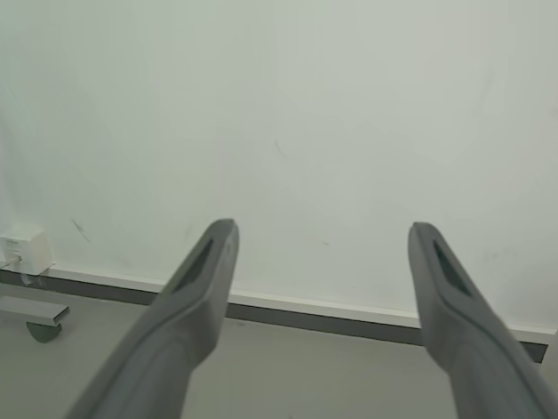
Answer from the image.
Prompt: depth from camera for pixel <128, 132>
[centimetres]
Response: About 81.4 centimetres

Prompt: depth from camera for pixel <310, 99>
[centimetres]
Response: About 67.0 centimetres

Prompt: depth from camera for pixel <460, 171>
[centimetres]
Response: About 63.1 centimetres

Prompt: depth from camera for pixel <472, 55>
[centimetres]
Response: About 56.3 centimetres

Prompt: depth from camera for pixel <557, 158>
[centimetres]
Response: About 57.5 centimetres

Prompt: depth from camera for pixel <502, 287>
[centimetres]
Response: About 68.5 centimetres

